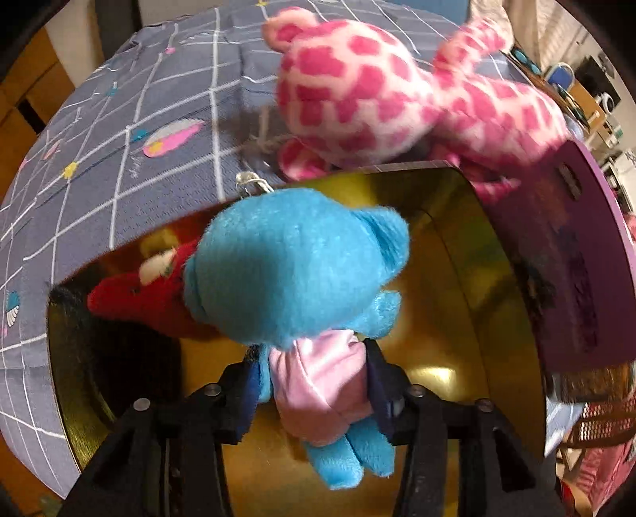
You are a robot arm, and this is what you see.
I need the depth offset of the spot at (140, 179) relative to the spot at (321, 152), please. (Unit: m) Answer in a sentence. The extra depth of the spot at (140, 179) over the spot at (321, 152) is 0.038 m.
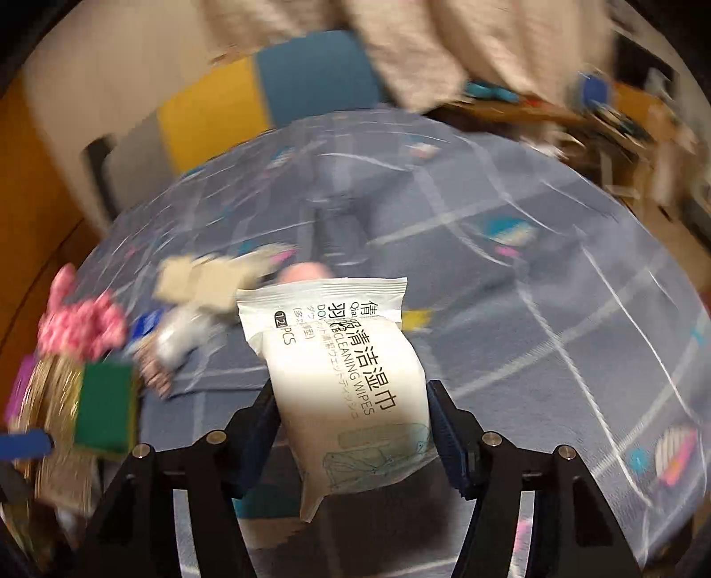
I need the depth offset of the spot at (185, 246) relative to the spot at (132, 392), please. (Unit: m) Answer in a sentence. The extra depth of the spot at (185, 246) over the spot at (132, 392) is 0.197 m.
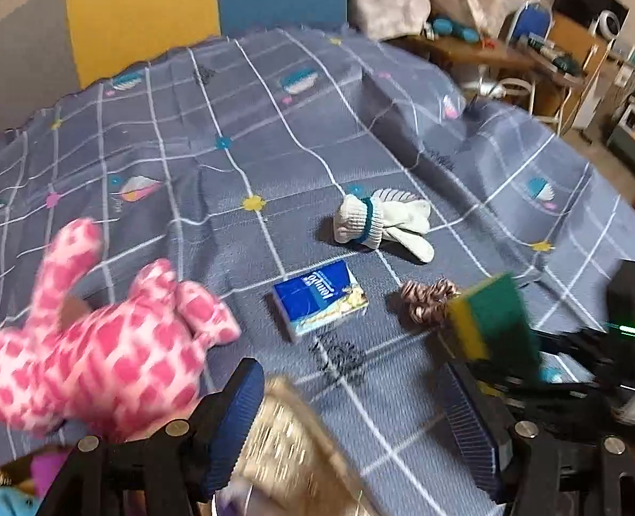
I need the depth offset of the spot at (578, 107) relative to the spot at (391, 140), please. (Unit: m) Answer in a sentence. The extra depth of the spot at (578, 107) over the spot at (391, 140) is 0.980 m.
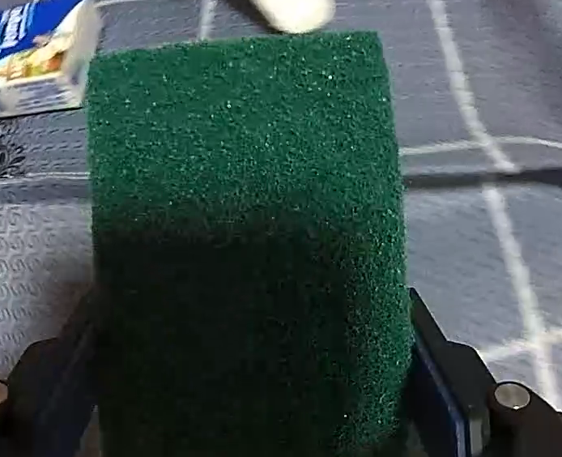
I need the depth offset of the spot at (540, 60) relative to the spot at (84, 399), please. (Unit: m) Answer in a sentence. The extra depth of the spot at (540, 60) over the spot at (84, 399) is 0.082 m.
